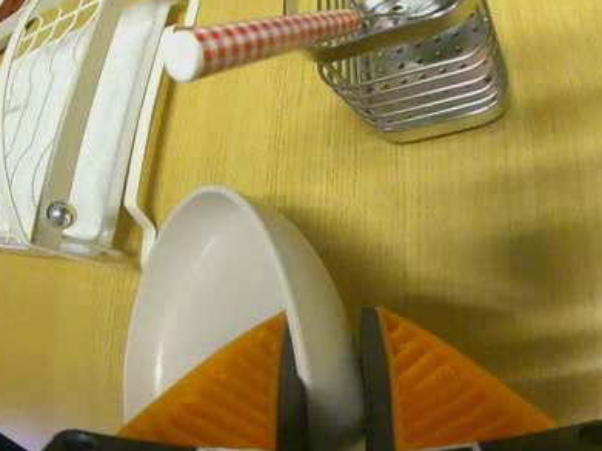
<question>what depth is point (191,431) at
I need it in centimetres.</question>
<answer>10 centimetres</answer>
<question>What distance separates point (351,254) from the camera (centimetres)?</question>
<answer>24 centimetres</answer>
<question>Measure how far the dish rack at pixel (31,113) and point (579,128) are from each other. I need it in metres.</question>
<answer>0.46 metres</answer>
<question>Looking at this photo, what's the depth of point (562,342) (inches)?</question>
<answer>7 inches</answer>
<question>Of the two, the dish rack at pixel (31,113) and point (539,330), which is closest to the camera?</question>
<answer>point (539,330)</answer>
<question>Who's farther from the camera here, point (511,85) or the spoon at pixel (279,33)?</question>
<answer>point (511,85)</answer>
